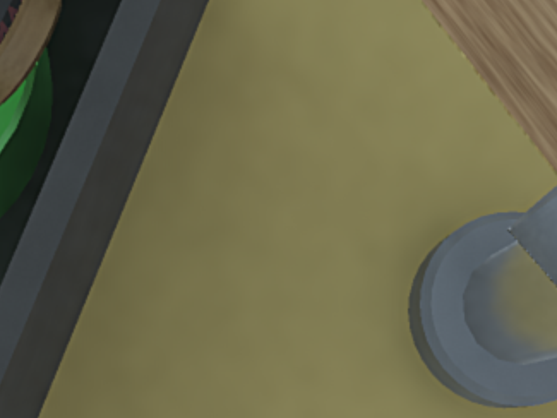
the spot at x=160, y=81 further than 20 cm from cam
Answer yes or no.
yes
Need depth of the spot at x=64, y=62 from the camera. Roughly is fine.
about 60 cm
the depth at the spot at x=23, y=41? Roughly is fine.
about 46 cm
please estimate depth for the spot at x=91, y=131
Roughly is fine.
about 43 cm
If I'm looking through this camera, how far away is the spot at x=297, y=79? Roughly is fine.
about 61 cm
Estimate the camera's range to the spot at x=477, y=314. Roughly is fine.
about 54 cm
